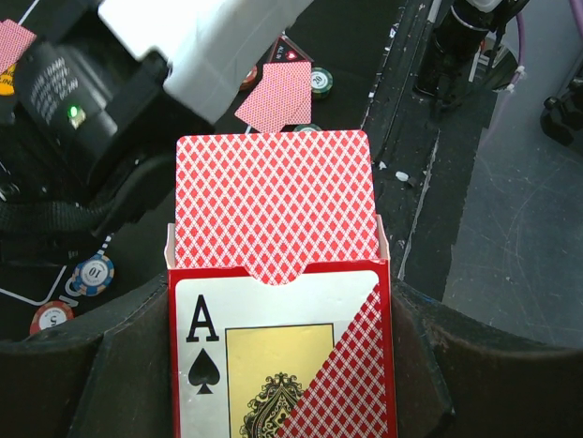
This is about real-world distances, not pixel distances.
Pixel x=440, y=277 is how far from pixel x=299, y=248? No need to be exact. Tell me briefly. About 37 cm apart.
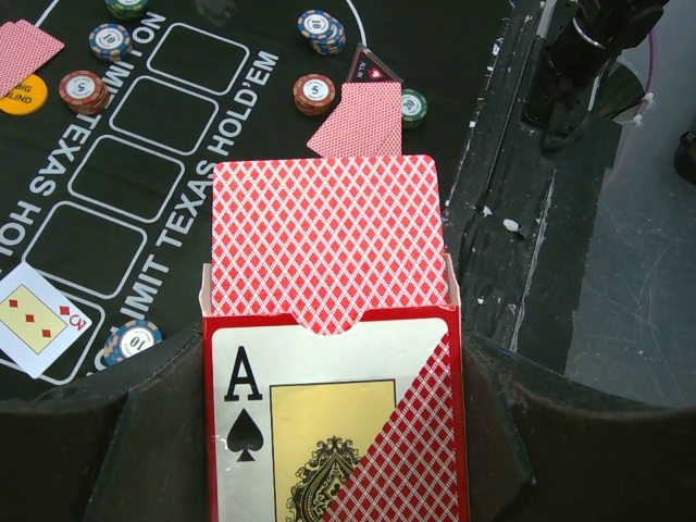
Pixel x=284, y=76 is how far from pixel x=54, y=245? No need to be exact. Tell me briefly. About 29 cm apart.
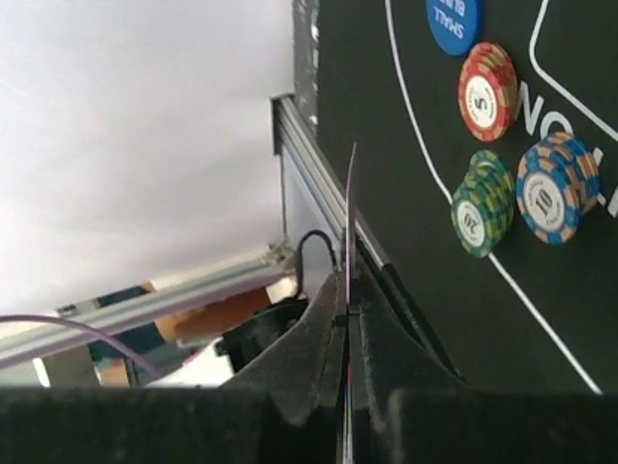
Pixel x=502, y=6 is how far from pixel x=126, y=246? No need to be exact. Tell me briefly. About 65 cm apart.
